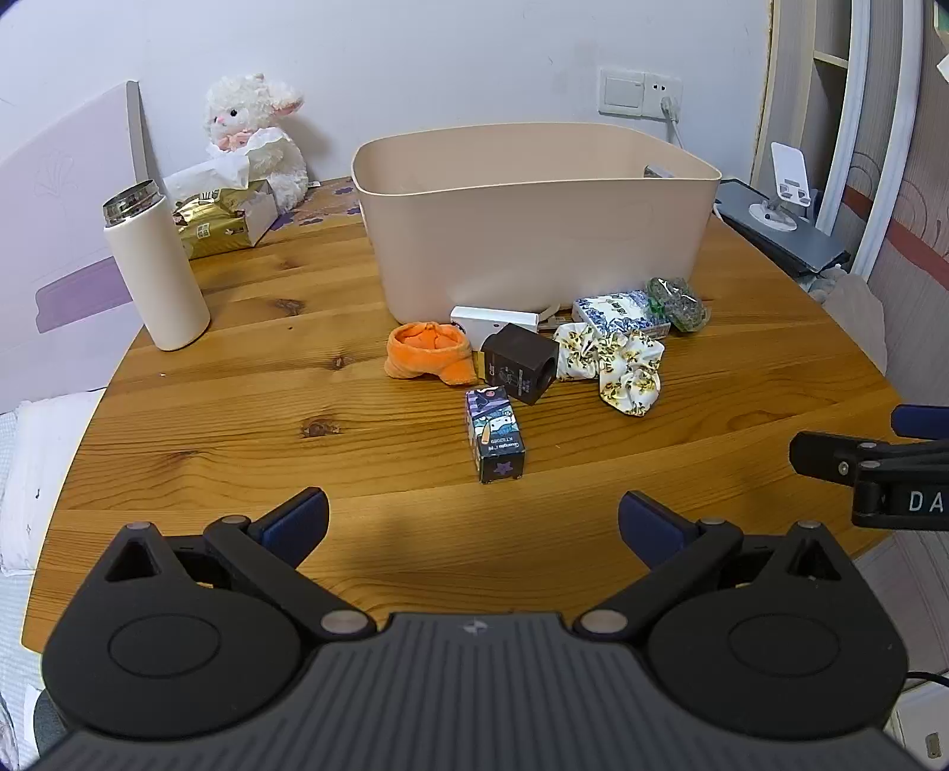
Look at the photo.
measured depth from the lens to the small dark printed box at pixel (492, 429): 238 mm
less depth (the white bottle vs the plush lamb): The white bottle
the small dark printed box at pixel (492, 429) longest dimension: 55 mm
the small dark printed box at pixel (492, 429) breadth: 28 mm
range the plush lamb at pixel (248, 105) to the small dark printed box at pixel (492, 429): 570 mm
